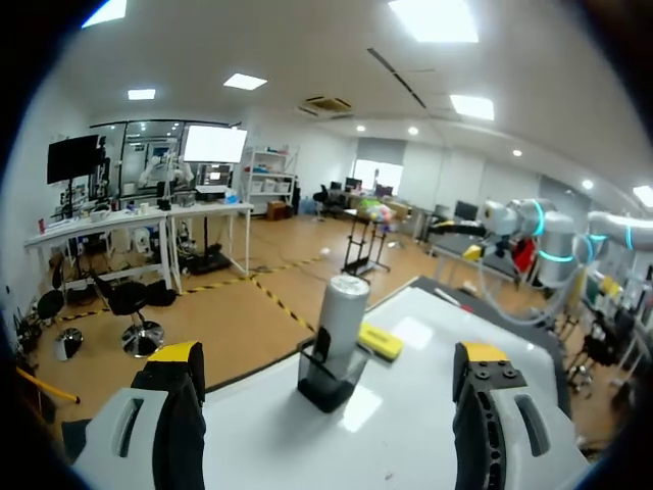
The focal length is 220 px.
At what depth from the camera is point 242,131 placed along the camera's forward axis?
1.787 m

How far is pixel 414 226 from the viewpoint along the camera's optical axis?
5.002 metres

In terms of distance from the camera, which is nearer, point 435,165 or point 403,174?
point 435,165

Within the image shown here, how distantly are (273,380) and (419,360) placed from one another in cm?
28.7

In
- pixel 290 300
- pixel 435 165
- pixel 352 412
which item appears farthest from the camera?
pixel 435 165

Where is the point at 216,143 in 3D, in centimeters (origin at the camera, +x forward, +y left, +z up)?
(167.2, 110.2, 104.7)

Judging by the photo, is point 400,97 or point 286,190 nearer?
point 400,97

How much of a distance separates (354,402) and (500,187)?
507.0cm

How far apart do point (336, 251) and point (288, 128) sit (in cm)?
336.2

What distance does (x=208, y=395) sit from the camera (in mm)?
231

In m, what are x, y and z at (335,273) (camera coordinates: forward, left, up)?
(2.563, -0.041, -0.245)

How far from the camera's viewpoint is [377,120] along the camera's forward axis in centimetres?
387.5

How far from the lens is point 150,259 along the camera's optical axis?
75.13 inches

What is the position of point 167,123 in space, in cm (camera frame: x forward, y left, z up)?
(331.8, 389.8, 308.3)

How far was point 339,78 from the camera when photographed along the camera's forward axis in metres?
2.356

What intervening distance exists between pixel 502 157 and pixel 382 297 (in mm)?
4204

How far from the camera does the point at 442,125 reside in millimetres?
3080

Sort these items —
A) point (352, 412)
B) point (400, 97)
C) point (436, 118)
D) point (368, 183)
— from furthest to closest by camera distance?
1. point (368, 183)
2. point (436, 118)
3. point (400, 97)
4. point (352, 412)

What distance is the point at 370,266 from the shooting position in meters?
2.868

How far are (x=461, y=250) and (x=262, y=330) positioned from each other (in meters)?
1.621

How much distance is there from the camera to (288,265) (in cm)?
253.8

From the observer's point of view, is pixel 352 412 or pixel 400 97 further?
pixel 400 97

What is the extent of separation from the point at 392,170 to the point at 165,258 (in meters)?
5.085
